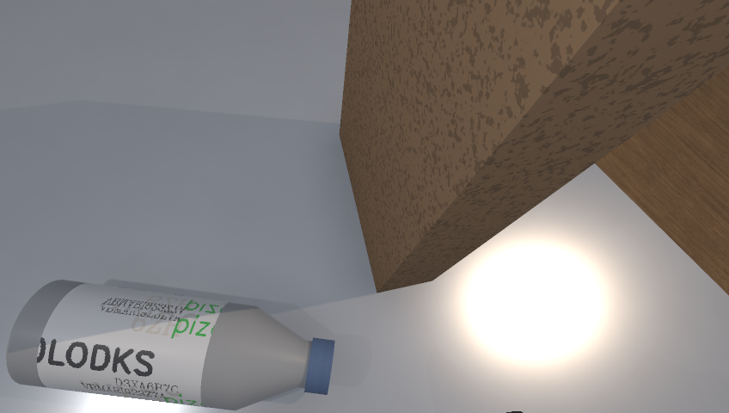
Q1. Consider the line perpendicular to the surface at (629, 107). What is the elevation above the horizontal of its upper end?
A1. 0°.

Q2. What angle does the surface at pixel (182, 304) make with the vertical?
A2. 37°.

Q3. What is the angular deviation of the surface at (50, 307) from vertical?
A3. 67°.

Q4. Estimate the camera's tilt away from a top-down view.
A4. 22°.

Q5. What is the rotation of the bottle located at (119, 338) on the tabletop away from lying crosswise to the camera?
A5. 7°.

